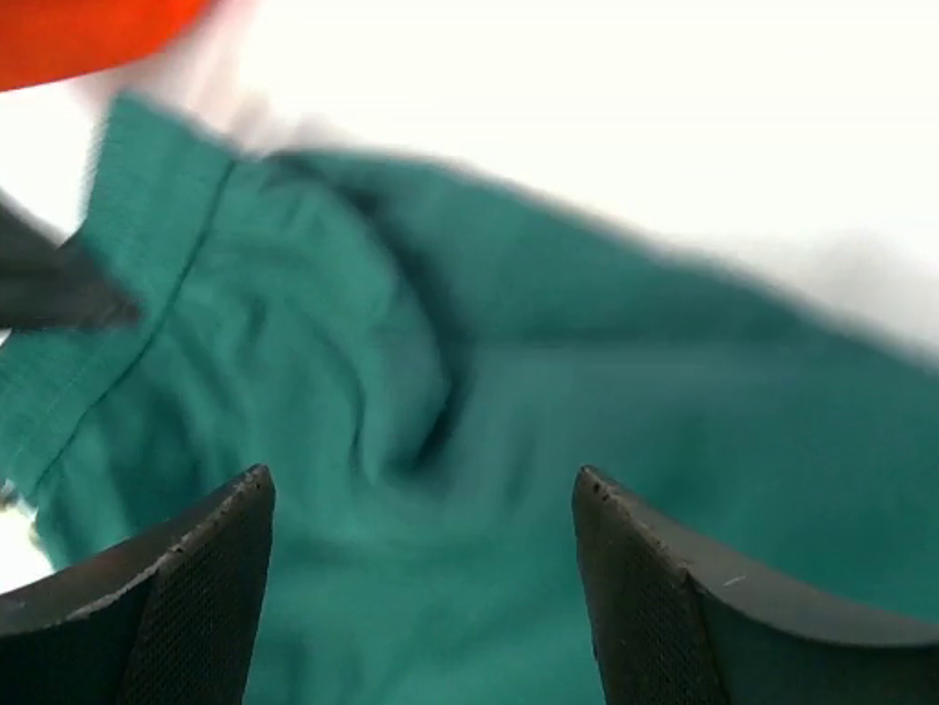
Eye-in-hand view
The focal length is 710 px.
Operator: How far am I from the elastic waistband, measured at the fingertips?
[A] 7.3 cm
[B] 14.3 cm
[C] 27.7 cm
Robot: [C] 27.7 cm
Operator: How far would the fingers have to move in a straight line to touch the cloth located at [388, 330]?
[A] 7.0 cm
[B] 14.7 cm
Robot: [B] 14.7 cm
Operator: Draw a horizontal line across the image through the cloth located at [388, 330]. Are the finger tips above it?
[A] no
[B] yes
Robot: [A] no
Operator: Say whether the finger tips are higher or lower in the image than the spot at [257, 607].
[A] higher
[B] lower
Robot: [A] higher
